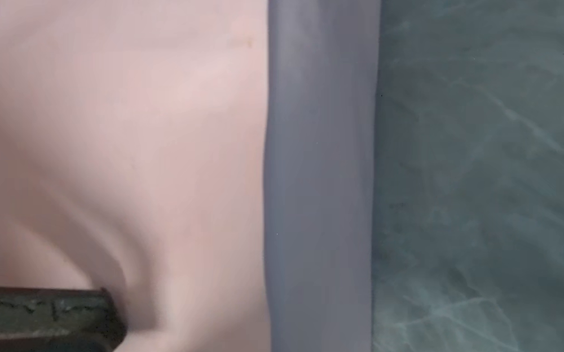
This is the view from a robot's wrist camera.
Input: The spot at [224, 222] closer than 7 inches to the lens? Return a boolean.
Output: True
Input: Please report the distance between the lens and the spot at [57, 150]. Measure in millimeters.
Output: Approximately 103 millimeters.
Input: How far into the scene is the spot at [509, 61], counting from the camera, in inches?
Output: The camera is 4.9 inches from the spot at [509, 61].
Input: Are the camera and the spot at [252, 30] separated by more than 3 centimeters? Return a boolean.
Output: True
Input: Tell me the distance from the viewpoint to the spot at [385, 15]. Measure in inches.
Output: I'd estimate 5.6 inches.
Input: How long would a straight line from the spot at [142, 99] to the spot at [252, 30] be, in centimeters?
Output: Roughly 3.1 centimeters.
